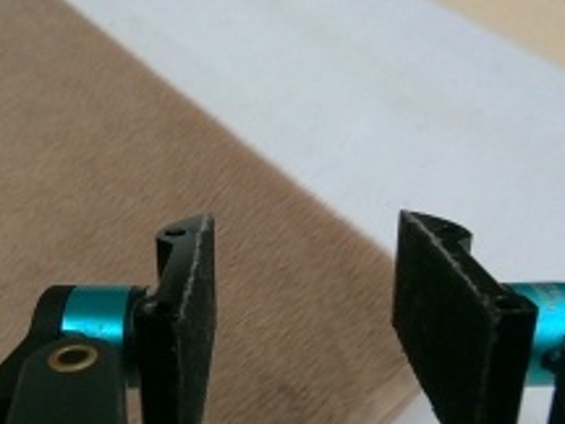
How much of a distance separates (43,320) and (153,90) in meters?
0.191

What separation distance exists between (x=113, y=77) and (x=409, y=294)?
197mm

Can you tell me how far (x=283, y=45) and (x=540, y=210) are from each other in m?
0.146

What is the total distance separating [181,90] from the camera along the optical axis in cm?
27.8

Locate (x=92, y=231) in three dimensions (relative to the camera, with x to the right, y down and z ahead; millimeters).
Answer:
(-72, 7, 212)

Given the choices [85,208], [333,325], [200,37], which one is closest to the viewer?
[333,325]

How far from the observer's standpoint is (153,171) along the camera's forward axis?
228mm

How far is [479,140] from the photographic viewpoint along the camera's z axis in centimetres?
25.9

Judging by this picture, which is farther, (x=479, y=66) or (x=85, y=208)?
(x=479, y=66)

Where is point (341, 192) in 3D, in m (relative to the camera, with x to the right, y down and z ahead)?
(0.024, -0.008, 0.241)

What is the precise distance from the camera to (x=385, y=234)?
0.229 m

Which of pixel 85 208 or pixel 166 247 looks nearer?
pixel 166 247

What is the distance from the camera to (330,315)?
0.187 metres

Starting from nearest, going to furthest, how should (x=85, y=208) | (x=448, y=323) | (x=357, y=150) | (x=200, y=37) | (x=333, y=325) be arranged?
(x=448, y=323), (x=333, y=325), (x=85, y=208), (x=357, y=150), (x=200, y=37)

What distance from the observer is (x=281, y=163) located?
0.251 meters

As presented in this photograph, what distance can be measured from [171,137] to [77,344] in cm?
17.6

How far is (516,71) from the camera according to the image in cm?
28.5

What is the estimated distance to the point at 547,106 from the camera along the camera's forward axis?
27.2cm

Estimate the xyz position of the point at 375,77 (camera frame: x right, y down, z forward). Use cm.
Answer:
(4.4, -6.5, 28.2)

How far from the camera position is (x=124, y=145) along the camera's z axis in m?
0.236

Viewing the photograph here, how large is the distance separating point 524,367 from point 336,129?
7.70 inches

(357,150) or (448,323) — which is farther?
(357,150)

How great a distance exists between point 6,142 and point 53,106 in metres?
0.026
